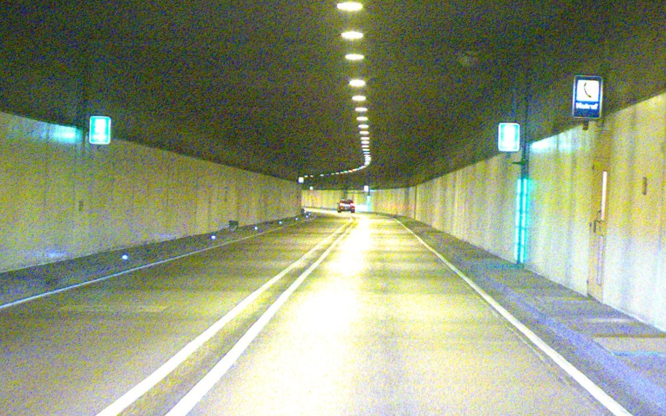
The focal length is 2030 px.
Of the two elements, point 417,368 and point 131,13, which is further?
point 131,13

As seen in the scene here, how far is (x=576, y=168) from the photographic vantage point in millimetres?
35935

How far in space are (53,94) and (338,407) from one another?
2356 cm

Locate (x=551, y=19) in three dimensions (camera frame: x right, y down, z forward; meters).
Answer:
(4.11, -3.53, 38.22)

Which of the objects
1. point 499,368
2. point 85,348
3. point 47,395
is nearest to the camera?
point 47,395

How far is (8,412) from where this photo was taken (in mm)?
14494

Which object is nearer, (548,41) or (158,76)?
(548,41)

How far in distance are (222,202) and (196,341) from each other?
53.5 metres

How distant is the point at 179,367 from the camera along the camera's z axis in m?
18.3

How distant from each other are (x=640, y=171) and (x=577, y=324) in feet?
11.6

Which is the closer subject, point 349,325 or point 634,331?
point 634,331

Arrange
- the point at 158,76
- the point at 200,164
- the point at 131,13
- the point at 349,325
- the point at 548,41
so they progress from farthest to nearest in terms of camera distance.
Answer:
the point at 200,164 > the point at 158,76 > the point at 548,41 > the point at 131,13 > the point at 349,325

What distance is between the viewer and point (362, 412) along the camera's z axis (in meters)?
14.6

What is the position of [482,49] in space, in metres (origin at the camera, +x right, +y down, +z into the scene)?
(3.57, -3.77, 48.56)

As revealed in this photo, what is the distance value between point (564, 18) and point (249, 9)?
6.00 metres

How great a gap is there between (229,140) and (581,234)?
44.8 meters

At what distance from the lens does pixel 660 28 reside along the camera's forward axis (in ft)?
81.2

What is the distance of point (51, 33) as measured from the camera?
122 ft

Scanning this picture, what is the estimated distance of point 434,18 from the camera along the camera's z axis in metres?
38.0

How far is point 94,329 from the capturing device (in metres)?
23.6

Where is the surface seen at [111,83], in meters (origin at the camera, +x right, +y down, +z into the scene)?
(-4.92, -2.76, 45.51)

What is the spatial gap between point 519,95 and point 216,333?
102 ft

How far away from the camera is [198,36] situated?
4354cm
